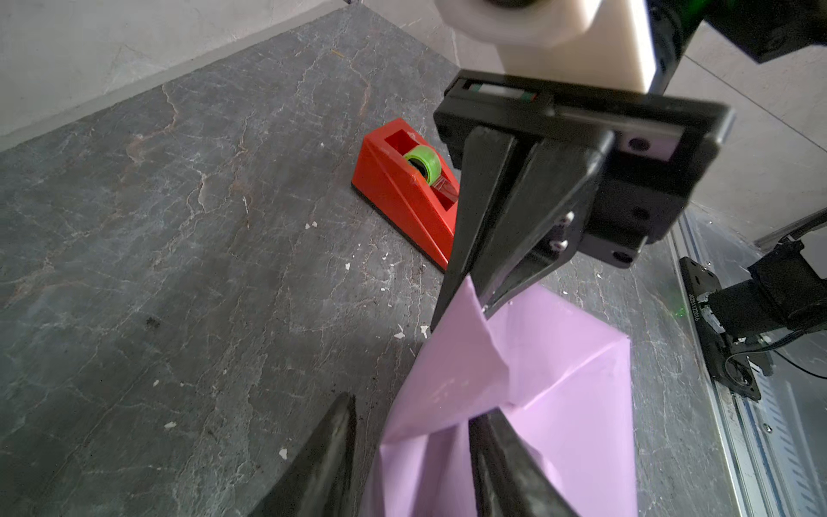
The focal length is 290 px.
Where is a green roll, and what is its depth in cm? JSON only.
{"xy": [420, 157], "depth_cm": 26.8}
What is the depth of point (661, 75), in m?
0.120
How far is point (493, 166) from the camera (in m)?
0.108
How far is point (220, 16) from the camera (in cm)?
36.4
